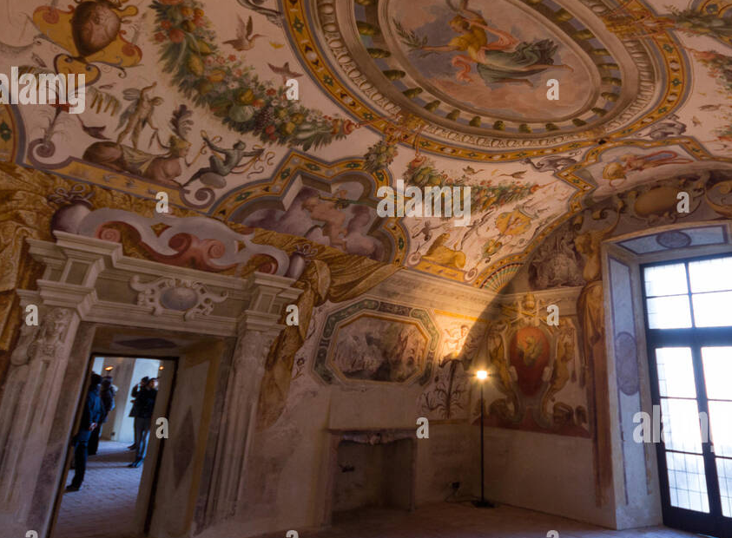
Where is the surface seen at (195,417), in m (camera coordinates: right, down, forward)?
(-2.25, 1.99, 7.51)

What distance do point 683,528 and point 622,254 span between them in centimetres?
444

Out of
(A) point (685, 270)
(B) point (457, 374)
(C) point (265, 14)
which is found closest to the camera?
(C) point (265, 14)

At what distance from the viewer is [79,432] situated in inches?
375

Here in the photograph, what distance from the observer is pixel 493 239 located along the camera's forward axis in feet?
29.1

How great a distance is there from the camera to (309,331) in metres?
7.91

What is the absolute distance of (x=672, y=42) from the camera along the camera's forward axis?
14.1 feet

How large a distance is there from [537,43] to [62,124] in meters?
4.58

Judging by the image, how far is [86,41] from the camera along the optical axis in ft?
15.8

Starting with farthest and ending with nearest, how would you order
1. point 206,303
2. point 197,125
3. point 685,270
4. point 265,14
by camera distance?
point 685,270
point 206,303
point 197,125
point 265,14

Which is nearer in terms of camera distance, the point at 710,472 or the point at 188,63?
the point at 188,63

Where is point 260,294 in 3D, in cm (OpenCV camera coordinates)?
(-136, 32, 719)

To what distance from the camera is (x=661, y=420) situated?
8.43 m

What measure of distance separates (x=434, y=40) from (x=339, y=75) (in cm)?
104

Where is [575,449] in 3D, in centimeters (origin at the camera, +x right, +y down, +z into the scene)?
(350, 300, 854)

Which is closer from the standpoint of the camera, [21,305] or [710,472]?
[21,305]

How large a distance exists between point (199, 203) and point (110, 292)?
4.68 ft

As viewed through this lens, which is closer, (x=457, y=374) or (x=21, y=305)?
(x=21, y=305)

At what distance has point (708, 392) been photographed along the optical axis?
26.0 feet

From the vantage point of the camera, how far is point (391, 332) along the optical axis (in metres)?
8.90

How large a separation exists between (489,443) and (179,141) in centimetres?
766

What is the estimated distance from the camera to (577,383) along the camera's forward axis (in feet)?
28.6

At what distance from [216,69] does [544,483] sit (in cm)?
814
